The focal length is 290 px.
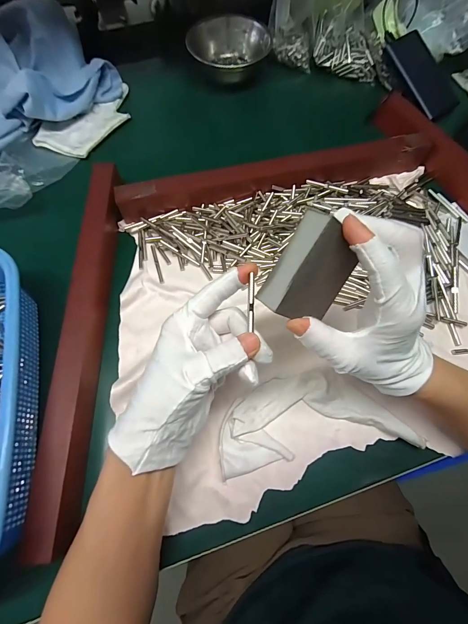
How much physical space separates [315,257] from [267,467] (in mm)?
198

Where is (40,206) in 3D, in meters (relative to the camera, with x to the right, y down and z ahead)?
(-0.264, -0.144, 0.400)

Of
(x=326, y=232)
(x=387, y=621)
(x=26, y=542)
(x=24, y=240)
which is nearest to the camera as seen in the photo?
(x=326, y=232)

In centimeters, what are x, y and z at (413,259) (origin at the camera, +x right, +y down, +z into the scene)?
(11.3, -3.3, 18.5)

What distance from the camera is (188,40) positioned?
43.7cm

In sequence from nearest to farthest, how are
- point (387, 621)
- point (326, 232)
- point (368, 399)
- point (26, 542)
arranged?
point (326, 232) → point (387, 621) → point (26, 542) → point (368, 399)

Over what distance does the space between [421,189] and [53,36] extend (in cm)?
53.0

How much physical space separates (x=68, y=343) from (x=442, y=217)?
1.478ft

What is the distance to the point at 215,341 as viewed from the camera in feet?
0.74

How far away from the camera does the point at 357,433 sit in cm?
28.0

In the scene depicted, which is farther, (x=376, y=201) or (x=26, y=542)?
(x=376, y=201)

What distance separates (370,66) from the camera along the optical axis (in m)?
0.46

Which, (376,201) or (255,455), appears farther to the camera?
(376,201)

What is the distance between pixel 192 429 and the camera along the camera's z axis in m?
0.21

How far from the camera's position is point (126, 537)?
201 millimetres

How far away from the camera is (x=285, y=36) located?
46.2cm

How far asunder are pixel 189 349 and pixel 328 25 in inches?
21.89

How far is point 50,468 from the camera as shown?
23.9 cm

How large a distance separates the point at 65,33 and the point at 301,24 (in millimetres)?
341

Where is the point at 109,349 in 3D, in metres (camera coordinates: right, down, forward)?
(-0.133, 0.041, 0.315)

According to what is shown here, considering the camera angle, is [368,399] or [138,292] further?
[138,292]

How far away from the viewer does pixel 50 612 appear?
195 mm

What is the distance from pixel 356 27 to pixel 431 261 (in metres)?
0.42
